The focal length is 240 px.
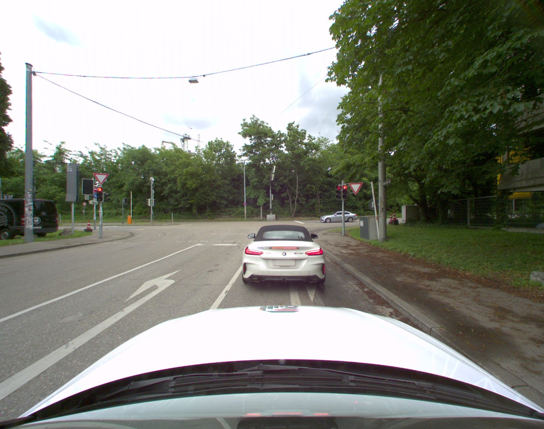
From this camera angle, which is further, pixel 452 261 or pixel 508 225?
pixel 508 225

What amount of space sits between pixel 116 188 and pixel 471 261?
52031 mm

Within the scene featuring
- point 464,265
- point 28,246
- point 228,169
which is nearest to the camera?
point 464,265

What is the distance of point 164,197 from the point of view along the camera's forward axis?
44829 mm

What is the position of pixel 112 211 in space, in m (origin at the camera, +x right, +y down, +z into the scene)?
(-27.57, -0.45, 41.20)

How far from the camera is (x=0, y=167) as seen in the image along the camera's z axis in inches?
742

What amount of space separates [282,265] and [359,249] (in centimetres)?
600

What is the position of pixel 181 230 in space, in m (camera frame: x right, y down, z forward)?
(-8.32, 1.46, 21.87)

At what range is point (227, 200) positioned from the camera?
44464mm

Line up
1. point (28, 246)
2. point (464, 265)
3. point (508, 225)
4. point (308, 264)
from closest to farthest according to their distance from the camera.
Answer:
1. point (308, 264)
2. point (464, 265)
3. point (28, 246)
4. point (508, 225)

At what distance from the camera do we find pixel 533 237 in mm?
8440

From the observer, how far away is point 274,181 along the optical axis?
40.7 m

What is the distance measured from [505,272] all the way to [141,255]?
10770 mm

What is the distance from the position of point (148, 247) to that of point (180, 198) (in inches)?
1190

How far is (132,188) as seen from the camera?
127 ft

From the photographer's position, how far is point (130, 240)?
573 inches

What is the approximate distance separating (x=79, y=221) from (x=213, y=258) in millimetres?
43622

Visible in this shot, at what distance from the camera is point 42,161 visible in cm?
4819

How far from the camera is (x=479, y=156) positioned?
61.2 ft

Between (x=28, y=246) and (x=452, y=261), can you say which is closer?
(x=452, y=261)

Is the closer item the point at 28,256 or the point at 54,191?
the point at 28,256

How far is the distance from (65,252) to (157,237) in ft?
20.2

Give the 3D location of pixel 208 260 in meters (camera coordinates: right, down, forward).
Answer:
(-2.16, 1.54, 8.09)
